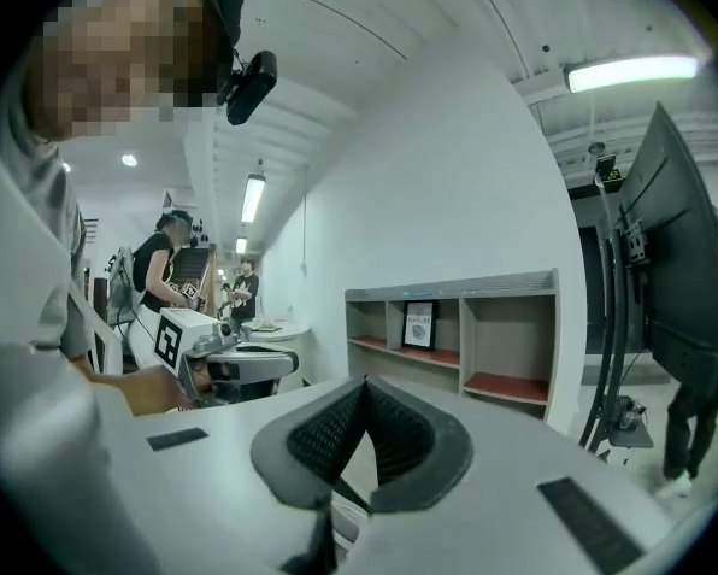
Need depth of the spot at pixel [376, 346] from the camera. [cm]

79.2 cm

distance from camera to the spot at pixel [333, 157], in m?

1.421 m

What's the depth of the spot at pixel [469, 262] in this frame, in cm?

57.8 cm

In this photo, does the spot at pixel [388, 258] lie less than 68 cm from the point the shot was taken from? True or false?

False

